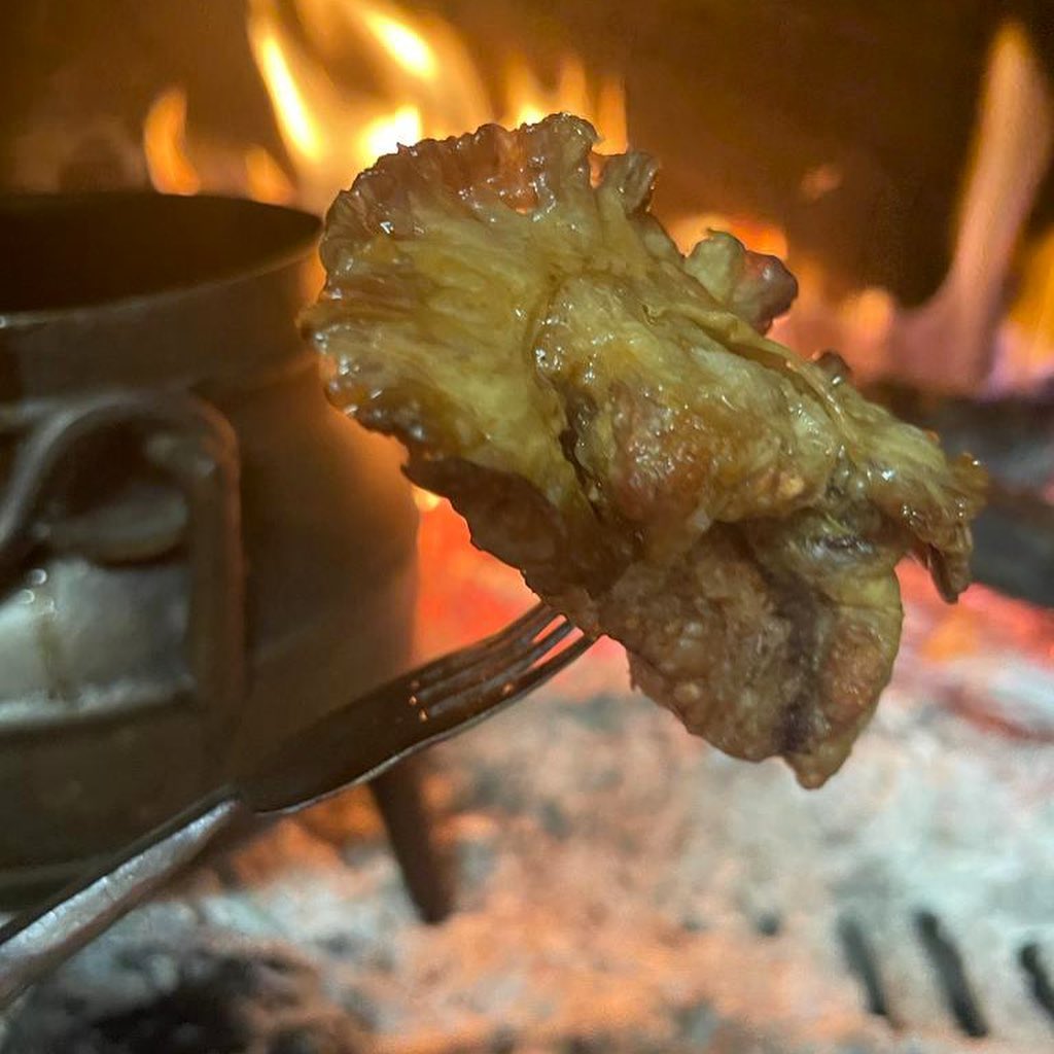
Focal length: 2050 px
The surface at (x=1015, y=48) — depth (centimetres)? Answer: 80.5
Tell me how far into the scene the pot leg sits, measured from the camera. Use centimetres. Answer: 64.5
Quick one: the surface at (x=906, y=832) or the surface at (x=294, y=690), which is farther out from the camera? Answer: surface at (x=906, y=832)
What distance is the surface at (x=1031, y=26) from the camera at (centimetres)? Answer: 79.7
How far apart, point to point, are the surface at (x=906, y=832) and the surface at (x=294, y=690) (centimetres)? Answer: 22.8
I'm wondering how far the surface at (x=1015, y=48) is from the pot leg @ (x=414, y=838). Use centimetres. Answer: 39.8
